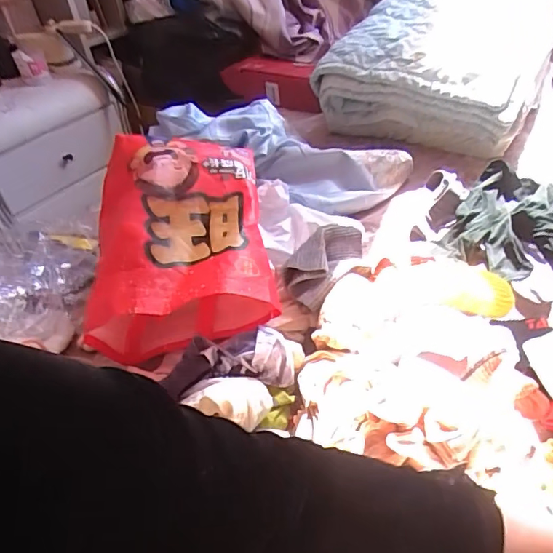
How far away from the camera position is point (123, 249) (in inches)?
28.53

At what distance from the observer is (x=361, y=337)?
2.132 feet

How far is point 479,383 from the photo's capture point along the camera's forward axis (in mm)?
582

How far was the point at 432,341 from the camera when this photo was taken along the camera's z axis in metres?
0.620

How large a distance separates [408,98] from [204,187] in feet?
1.847

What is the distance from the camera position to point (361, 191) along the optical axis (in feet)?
3.341

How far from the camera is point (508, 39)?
1.166 m

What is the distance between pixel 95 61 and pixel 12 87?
0.856 ft

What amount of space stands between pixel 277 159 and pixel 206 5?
70.6 centimetres

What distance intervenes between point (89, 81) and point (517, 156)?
3.902ft

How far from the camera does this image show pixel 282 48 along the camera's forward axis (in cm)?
153.7

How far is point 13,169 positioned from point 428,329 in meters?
1.325

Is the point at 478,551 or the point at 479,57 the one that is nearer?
the point at 478,551

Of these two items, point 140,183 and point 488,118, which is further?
point 488,118

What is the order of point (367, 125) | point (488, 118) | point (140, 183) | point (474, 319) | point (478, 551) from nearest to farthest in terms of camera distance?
point (478, 551)
point (474, 319)
point (140, 183)
point (488, 118)
point (367, 125)

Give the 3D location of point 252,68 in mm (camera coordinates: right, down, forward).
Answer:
(-59, -582, 1504)

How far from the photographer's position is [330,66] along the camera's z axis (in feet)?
3.873

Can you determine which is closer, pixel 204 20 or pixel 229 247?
pixel 229 247

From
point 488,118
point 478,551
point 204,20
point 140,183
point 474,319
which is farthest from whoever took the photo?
point 204,20

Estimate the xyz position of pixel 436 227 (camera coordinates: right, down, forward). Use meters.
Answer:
(0.298, -0.090, 0.940)

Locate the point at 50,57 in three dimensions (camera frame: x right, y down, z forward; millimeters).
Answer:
(-635, -618, 1579)

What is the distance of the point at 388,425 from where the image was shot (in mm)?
491

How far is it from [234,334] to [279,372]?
8.8cm
